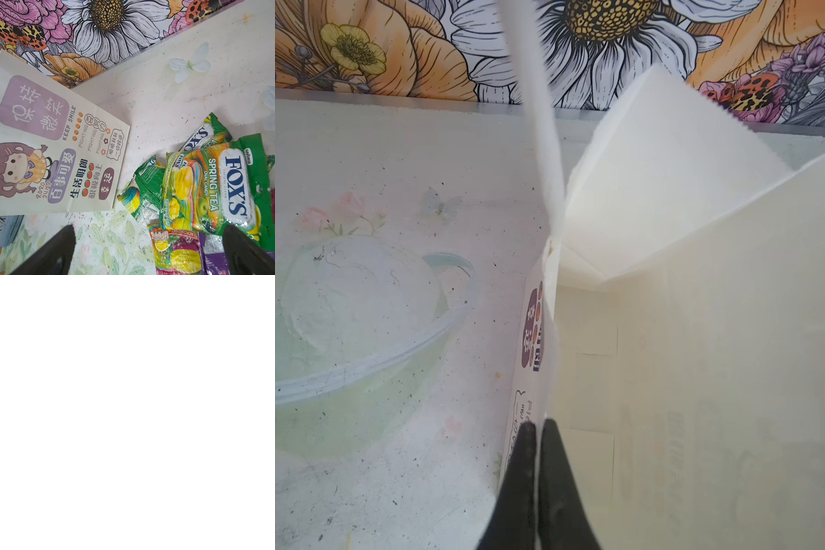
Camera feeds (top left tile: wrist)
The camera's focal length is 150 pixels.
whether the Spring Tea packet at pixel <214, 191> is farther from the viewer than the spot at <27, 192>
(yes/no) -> No
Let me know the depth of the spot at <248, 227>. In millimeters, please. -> About 174 mm
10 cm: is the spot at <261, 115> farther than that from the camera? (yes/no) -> Yes
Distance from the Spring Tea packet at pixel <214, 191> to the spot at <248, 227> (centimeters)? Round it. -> About 5 cm
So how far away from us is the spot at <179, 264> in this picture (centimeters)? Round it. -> About 23 cm
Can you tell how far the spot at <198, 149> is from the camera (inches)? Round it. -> About 10 in
